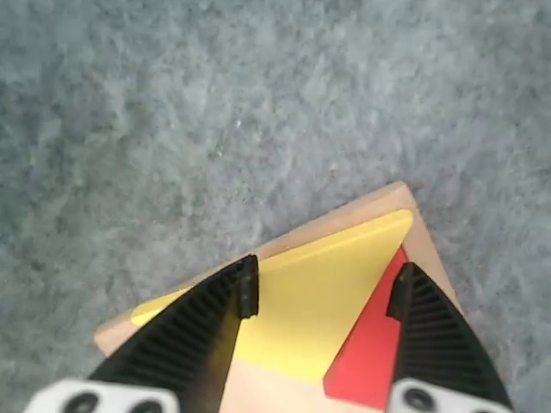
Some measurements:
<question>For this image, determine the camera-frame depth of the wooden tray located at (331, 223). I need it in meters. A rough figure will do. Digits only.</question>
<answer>0.13</answer>
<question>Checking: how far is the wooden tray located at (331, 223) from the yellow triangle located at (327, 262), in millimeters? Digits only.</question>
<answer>14</answer>
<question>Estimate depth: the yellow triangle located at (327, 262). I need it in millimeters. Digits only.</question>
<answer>125</answer>
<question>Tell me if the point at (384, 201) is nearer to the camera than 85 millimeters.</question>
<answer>No</answer>
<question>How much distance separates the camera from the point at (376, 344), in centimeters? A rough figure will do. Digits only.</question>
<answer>14</answer>
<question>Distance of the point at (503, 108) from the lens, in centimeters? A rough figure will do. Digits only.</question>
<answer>13</answer>
